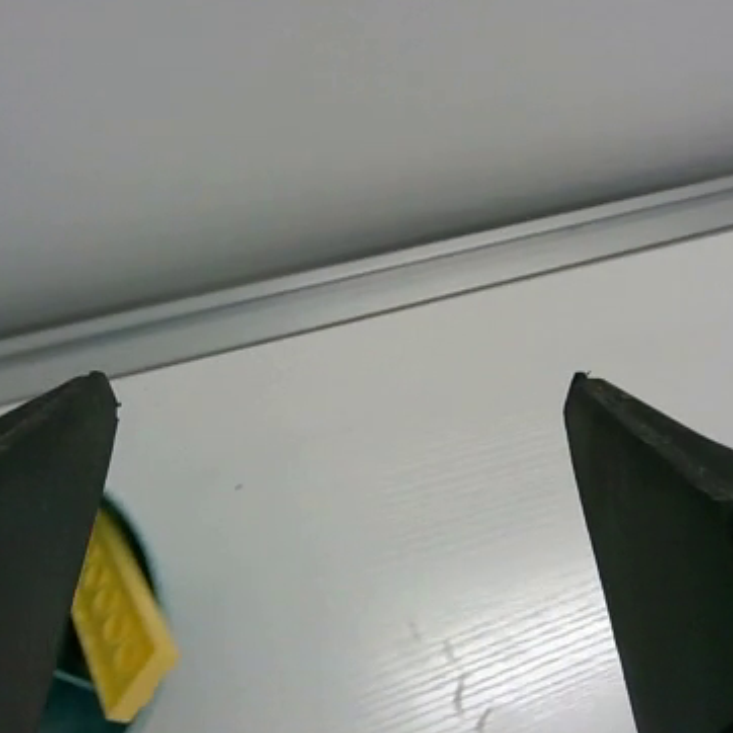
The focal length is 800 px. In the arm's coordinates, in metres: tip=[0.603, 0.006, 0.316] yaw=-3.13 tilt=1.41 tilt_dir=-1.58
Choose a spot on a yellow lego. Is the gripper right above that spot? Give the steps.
Yellow lego: at (118, 622)
Going straight down, the gripper lands at: (291, 635)
Gap right in the picture ≈ -0.070 m
Gap up in the picture ≈ -0.009 m
Picture right, in the arm's axes = (cos(yaw), sin(yaw)) = (cos(-3.13), sin(-3.13)) = (-1.000, -0.012)
Picture up, in the arm's axes = (-sin(yaw), cos(yaw)) = (0.012, -1.000)
Move = gap right × picture right + gap up × picture up = -0.070 × (-1.000, -0.012) + (-0.009) × (0.012, -1.000) = (0.070, 0.010) m
Goal = tip + move = (0.603, 0.006) + (0.070, 0.010) = (0.673, 0.016) m
Length of the move = √(0.070² + 0.010²) = 0.071 m
Lined up (within 0.02 m)? 0.071 ≥ 0.02, so no
